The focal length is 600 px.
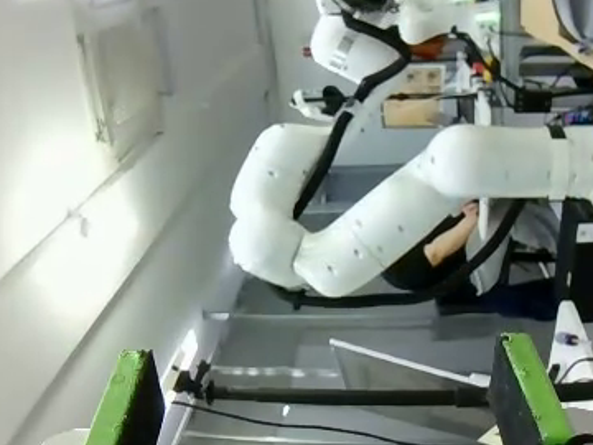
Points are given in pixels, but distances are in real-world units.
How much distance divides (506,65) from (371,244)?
166.2cm

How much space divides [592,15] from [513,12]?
71.83 inches

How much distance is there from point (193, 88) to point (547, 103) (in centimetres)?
252.2

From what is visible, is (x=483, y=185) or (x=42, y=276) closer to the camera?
(x=483, y=185)

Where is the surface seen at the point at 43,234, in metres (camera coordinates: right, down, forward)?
(-1.073, 0.058, 2.403)

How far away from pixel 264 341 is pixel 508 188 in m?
3.395

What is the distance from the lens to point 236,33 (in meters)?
5.026

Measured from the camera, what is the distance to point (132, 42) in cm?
312.9

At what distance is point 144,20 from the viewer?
3271 millimetres

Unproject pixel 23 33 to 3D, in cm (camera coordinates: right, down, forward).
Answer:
(-113.2, -77.8, 223.6)

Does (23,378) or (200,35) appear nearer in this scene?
(23,378)

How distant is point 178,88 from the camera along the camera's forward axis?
3.821 meters

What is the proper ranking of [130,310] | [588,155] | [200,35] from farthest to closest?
[200,35]
[130,310]
[588,155]

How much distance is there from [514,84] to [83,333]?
219.0cm

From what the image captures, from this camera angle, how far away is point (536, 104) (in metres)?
2.329

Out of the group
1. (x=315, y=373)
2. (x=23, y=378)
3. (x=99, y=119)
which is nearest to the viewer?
(x=23, y=378)

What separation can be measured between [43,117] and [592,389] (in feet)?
7.792

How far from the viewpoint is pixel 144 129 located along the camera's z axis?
3270 mm

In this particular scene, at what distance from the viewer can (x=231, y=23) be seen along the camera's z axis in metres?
4.902

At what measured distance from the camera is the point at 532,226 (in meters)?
2.952

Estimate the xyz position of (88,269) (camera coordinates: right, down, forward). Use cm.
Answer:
(-98.0, 22.5, 271.4)

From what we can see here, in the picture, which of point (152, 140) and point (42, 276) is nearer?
point (42, 276)

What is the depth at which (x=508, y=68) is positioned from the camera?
88.98 inches
